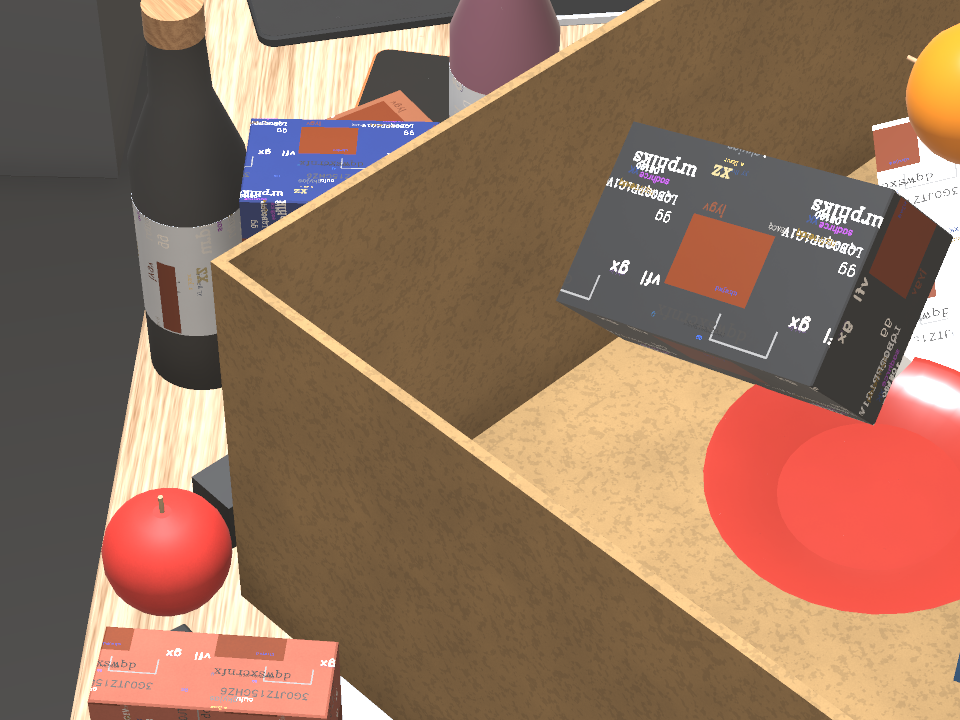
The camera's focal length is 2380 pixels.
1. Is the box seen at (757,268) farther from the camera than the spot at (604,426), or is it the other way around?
spot at (604,426)
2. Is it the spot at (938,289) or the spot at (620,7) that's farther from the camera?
spot at (620,7)
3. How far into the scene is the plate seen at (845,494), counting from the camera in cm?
108.9
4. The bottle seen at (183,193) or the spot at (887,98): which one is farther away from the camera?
spot at (887,98)
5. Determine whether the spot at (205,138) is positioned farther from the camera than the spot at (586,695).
Yes
